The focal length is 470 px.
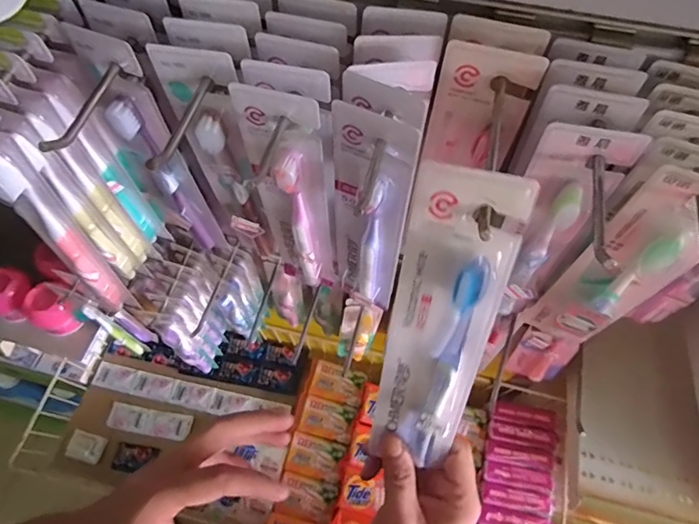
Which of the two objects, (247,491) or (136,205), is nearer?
(247,491)

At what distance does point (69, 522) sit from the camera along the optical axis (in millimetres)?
316

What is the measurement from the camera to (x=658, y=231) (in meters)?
0.27

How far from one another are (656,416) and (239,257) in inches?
23.80

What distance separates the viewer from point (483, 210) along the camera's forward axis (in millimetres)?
238

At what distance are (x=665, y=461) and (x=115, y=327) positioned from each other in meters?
0.77

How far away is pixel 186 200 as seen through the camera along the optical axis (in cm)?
40.0

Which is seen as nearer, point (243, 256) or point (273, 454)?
point (243, 256)

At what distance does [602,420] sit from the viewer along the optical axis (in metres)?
0.67

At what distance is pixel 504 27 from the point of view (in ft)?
0.92

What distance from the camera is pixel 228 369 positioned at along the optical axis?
95.2cm

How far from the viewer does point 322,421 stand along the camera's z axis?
0.88m

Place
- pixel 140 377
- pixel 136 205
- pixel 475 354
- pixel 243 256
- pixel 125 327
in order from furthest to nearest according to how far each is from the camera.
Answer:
1. pixel 140 377
2. pixel 125 327
3. pixel 243 256
4. pixel 136 205
5. pixel 475 354

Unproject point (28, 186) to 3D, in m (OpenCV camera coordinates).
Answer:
(-0.211, -0.049, 0.308)

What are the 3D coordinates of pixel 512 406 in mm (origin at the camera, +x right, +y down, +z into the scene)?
(294, 261, 844)

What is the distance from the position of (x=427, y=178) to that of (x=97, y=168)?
0.27 metres

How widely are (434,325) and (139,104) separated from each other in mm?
239

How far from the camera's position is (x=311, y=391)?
90.2cm

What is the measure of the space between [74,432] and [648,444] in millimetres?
989

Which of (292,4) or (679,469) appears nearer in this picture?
(292,4)

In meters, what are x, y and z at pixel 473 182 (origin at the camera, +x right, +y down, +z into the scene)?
(0.061, -0.040, 0.233)

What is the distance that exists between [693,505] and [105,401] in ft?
3.23

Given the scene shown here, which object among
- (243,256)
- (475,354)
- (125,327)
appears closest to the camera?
(475,354)
